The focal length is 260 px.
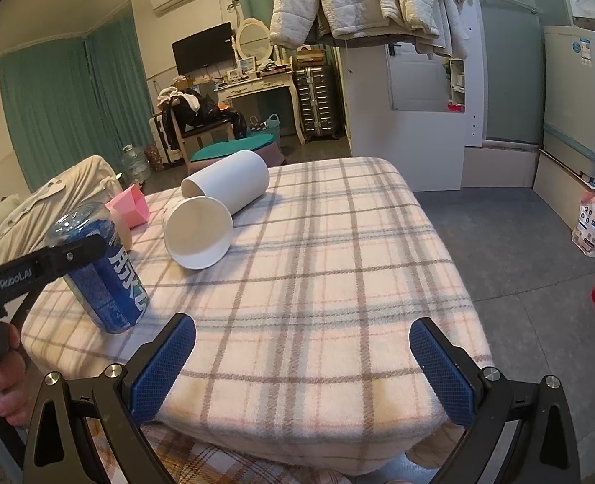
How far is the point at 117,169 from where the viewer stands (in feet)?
8.332

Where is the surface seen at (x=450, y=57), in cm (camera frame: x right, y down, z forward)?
(69.1, -84.5, 79.4)

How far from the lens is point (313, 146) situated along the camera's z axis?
7.178 ft

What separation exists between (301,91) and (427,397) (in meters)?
2.354

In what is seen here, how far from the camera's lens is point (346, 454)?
0.428 ft

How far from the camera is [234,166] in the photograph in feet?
0.993

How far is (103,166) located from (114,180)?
0.139 metres

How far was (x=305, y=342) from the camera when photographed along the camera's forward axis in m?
0.165

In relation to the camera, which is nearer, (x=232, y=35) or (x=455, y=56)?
(x=455, y=56)

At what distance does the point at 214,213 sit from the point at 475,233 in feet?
3.587

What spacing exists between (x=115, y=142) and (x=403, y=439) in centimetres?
424.0

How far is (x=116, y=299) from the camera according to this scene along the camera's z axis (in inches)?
7.27

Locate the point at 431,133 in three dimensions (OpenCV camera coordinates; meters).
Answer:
(0.650, -0.531, 1.059)

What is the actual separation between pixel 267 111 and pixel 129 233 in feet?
7.850

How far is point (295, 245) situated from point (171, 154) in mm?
2895

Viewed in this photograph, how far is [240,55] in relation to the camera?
2093 millimetres

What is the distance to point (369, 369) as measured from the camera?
0.139 meters

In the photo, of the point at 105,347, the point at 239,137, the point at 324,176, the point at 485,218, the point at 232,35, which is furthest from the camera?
the point at 232,35

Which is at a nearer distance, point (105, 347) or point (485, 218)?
point (105, 347)

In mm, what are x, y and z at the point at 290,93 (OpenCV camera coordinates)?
(-76, -1383, 2130)

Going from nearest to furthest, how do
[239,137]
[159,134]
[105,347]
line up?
[105,347], [239,137], [159,134]

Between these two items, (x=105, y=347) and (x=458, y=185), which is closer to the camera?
(x=105, y=347)

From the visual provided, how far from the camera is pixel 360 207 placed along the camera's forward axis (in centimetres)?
28.5
